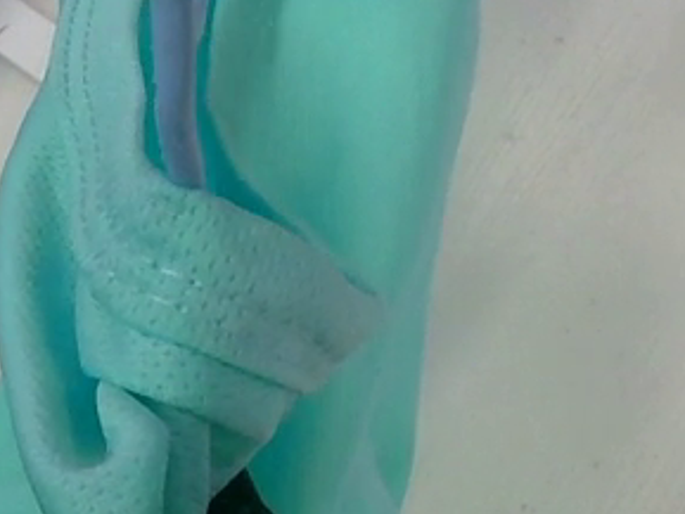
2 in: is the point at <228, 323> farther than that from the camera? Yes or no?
Yes.
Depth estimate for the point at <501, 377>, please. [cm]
42.5 cm.
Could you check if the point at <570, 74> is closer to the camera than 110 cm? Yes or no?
Yes.
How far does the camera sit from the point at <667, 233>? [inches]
17.3 in.
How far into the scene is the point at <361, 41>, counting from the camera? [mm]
169 mm.
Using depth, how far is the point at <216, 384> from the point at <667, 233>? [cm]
37.8 cm.
